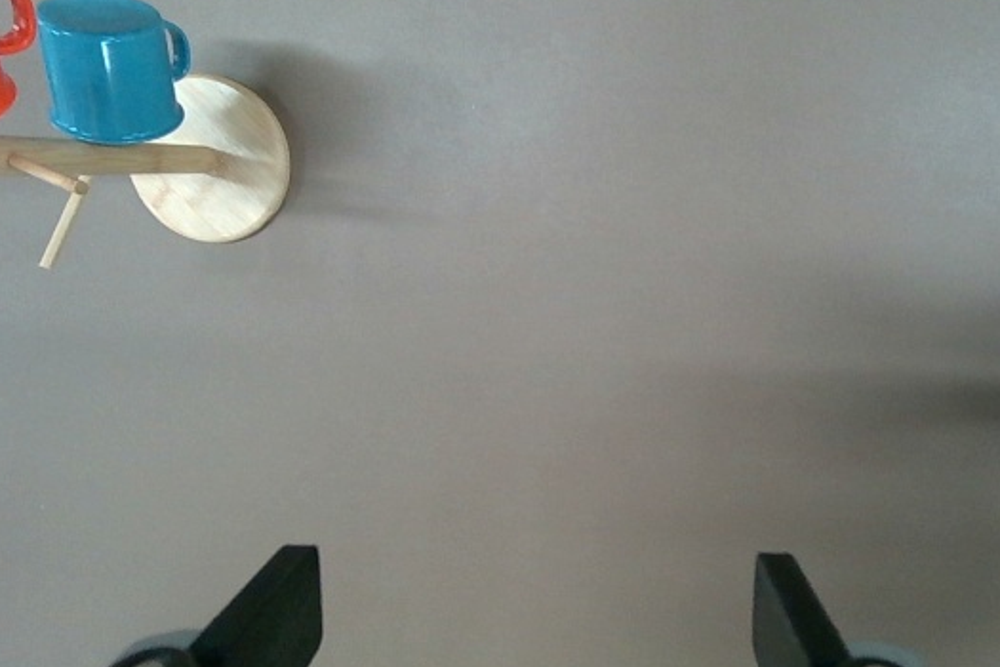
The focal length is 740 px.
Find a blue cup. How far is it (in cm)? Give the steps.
Position in the image: (115, 58)
Edges: (46, 68), (187, 68)
Apparent span = 187 - 46 = 141 px
True span: about 8.6 cm
Distance from the camera = focal length * true span / apparent span = 740 * 8.6 / 141 = 45.1 cm
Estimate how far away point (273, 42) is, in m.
0.57
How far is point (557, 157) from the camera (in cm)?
57.5
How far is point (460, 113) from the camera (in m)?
0.57
